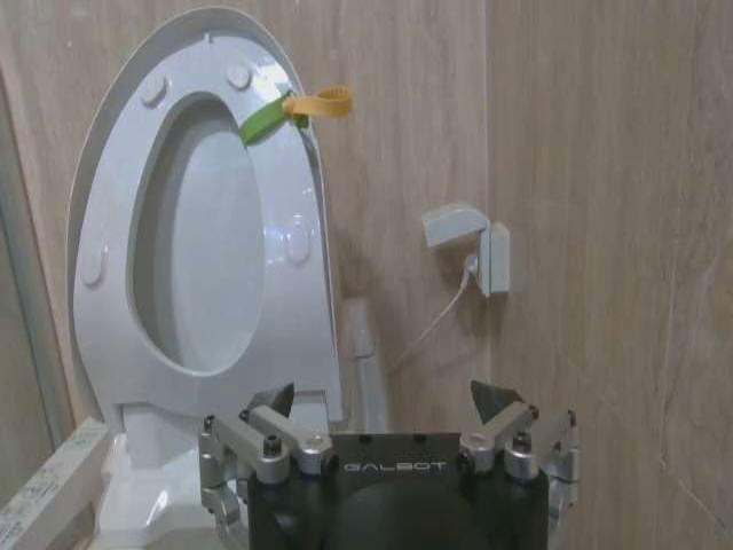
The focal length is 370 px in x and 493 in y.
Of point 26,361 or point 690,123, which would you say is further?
point 26,361

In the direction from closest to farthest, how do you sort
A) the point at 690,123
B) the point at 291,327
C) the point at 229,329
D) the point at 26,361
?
1. the point at 690,123
2. the point at 291,327
3. the point at 229,329
4. the point at 26,361

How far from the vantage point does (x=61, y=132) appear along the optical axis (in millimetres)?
861

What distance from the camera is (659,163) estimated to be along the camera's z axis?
28.8 cm

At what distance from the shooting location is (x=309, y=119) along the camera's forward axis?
0.497 meters

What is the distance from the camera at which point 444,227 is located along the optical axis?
700 mm

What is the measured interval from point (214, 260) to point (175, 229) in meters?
0.074

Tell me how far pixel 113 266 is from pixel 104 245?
0.097 ft

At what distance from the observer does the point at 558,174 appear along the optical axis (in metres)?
0.462

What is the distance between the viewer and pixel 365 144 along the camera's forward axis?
82.9 centimetres

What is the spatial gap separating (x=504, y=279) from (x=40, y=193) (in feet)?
3.519

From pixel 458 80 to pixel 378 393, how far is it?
0.518 metres

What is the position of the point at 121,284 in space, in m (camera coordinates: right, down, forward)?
(-0.353, 0.006, 0.521)

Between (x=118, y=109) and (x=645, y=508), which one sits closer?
(x=645, y=508)

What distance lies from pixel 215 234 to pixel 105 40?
1.818ft

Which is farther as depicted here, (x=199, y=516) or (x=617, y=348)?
(x=199, y=516)

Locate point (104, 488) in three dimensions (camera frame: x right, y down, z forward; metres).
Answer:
(-0.389, 0.231, 0.535)

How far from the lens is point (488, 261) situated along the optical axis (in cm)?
67.7

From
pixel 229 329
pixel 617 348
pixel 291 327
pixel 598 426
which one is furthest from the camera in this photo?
pixel 229 329

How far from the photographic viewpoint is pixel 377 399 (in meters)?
0.706

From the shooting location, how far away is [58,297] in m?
0.901

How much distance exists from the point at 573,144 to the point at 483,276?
0.942 ft

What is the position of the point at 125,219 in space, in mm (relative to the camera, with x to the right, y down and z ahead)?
(-358, -66, 537)
